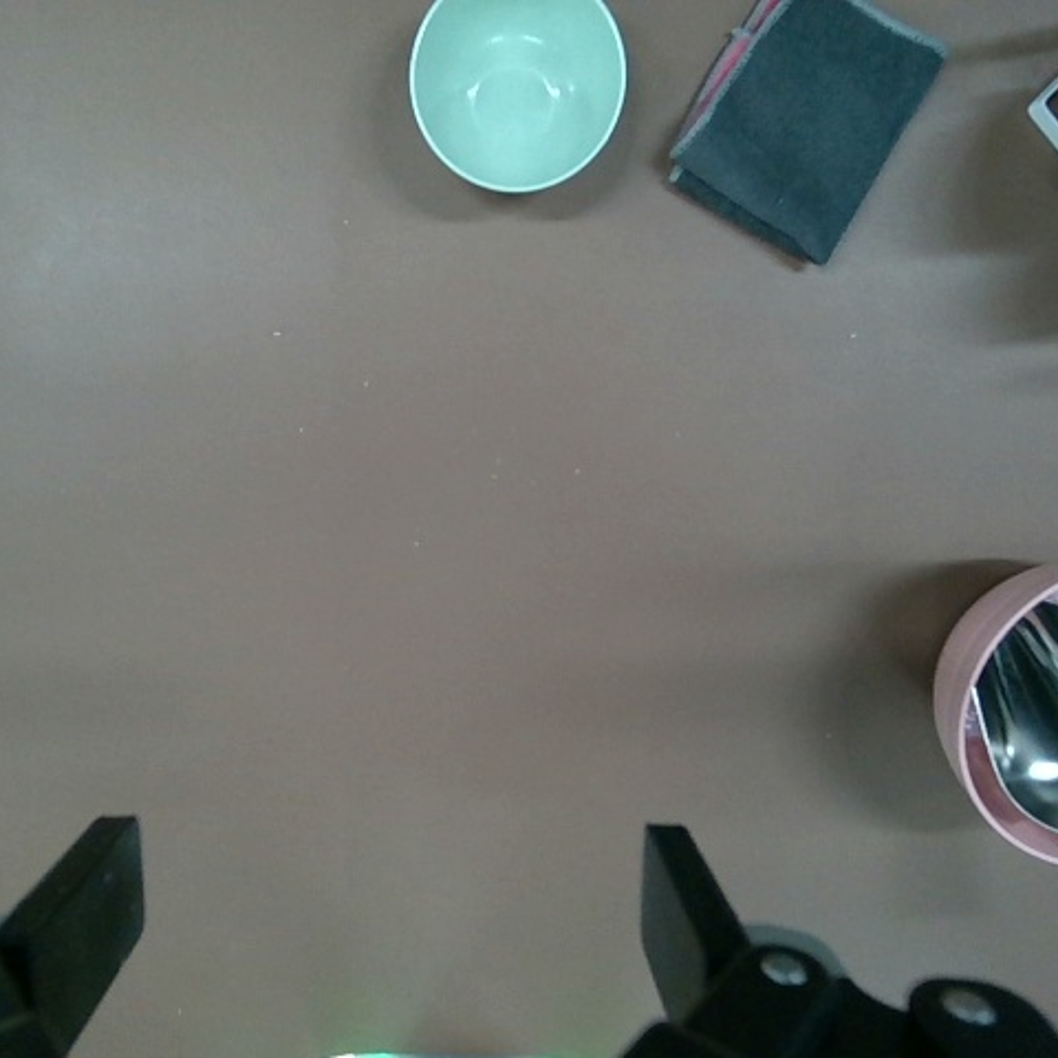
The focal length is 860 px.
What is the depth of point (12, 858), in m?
0.632
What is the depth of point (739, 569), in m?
0.580
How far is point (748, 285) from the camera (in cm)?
54.3
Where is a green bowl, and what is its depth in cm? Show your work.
Location: (516, 78)
Opposite edges: (413, 96), (622, 96)
Size in pixels = 622 − 413 = 209 px
Physical size ≈ 12.1 cm
Distance from the camera = focal length × physical size / size in pixels = 860 × 12.1 / 209 = 49.8 cm
